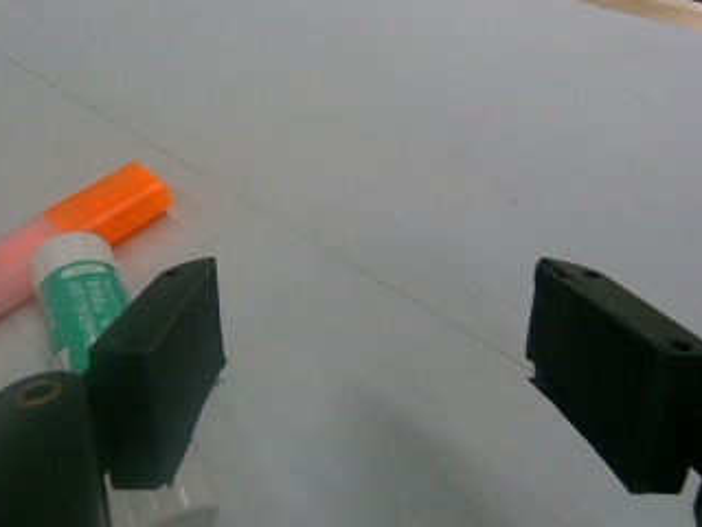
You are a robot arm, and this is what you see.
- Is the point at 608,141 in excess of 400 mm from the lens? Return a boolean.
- False
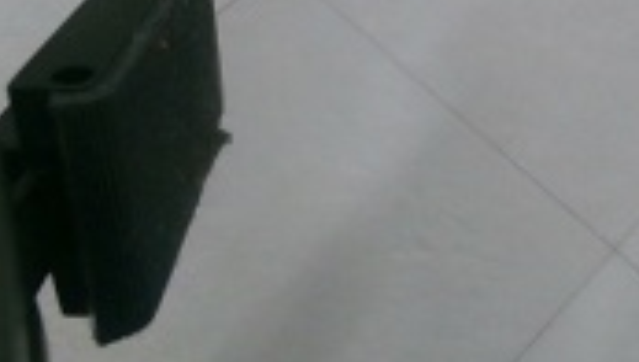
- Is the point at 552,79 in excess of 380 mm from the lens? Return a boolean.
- False
